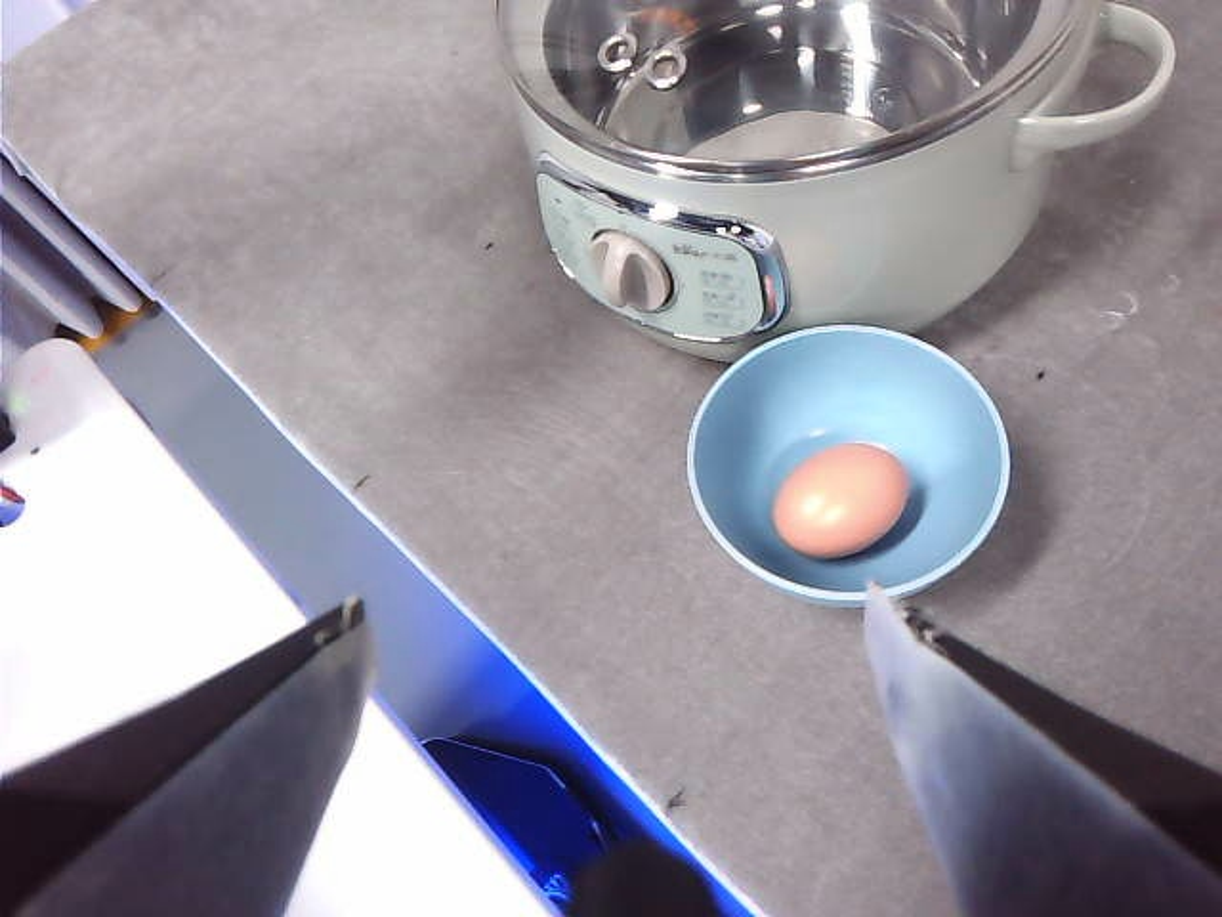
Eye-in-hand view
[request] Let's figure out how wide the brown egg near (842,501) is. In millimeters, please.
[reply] Probably around 57 mm.
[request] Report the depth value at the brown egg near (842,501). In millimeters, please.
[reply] Approximately 338 mm.
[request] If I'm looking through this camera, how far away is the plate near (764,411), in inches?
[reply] Depth: 14.7 in.
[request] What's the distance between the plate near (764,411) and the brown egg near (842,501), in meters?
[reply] That's roughly 0.057 m.
